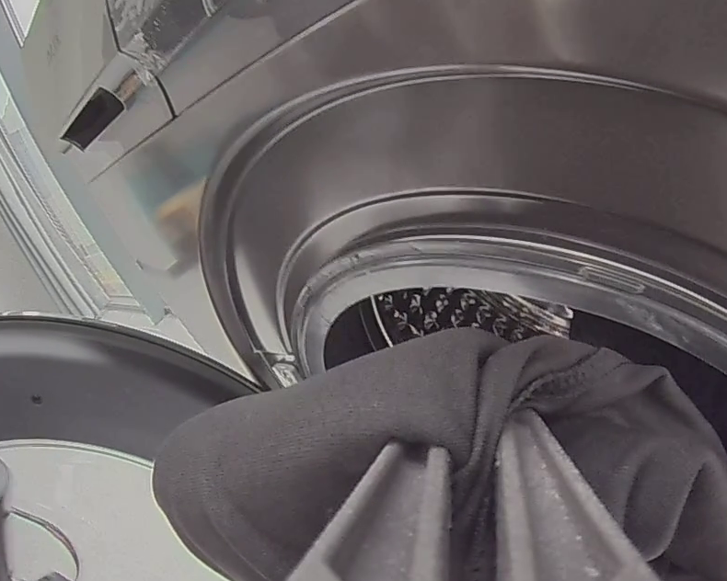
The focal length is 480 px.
Give me the range from the camera to the surface at <399, 402>. In inches, please. A rough figure will do.
3
i need the depth for the surface at <724, 179>
In inches, please. A rough figure will do.
4
If I'm looking through this camera, how far away is the surface at <239, 321>? In inches, please. A rough figure will do.
14
Is the surface at <521, 50> nearer than 9 inches to the camera or not?
Yes
what is distance between the surface at <724, 179> and the surface at <500, 88>
In inches, please. A rough figure will do.
3
Could you estimate how far the surface at <500, 88> is from the camera? In inches, please. A rough figure will do.
5
From the camera, how far is the surface at <567, 221>? In inches, please. A rough figure will do.
6
